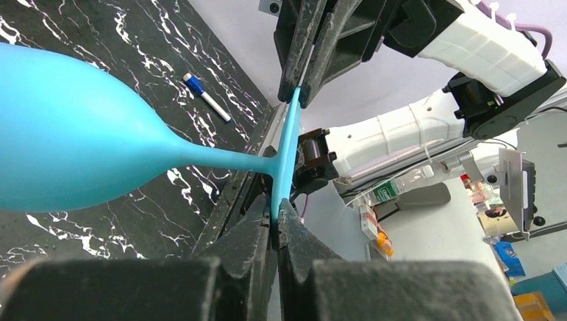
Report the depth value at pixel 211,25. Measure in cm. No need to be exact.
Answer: That's 71 centimeters.
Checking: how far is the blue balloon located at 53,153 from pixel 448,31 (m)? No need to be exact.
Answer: Roughly 0.33 meters.
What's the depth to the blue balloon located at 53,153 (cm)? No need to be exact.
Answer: 12 centimeters or so.
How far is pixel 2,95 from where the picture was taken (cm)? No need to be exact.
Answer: Its depth is about 12 centimeters.
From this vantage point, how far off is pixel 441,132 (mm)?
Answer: Maybe 462 millimeters.
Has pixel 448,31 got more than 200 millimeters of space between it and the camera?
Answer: yes
